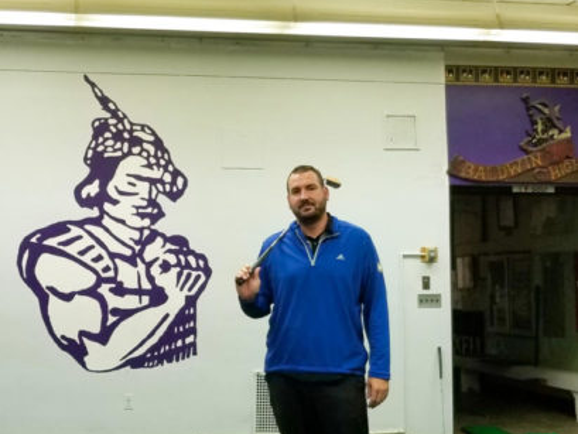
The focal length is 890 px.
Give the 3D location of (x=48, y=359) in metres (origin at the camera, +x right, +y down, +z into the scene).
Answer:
(-1.73, 1.03, 6.29)

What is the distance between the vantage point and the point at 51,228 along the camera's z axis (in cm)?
637

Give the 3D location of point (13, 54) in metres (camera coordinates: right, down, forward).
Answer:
(-2.01, -1.18, 6.43)

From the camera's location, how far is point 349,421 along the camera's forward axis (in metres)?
3.12

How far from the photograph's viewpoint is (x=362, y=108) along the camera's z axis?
6.85 meters

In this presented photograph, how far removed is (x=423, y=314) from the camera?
676 centimetres

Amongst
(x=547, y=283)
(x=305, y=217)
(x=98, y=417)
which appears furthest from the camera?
(x=547, y=283)

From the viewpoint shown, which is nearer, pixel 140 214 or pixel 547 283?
pixel 140 214

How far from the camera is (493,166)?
22.7ft

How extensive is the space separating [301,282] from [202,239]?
11.1 ft

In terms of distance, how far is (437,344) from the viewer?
676 cm

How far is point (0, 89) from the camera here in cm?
640

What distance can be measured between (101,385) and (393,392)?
218cm

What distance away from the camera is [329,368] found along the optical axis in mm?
3152

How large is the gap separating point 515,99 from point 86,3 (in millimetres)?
3419

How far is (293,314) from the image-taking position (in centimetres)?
323

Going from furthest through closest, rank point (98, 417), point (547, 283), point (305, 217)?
1. point (547, 283)
2. point (98, 417)
3. point (305, 217)

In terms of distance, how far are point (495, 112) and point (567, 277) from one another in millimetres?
2423

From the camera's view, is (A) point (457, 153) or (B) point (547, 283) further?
(B) point (547, 283)

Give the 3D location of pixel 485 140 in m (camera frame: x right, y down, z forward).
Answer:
(1.53, -0.59, 6.97)

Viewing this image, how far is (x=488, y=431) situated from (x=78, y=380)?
323cm

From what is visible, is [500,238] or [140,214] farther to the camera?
[500,238]

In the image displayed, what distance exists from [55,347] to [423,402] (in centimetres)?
276
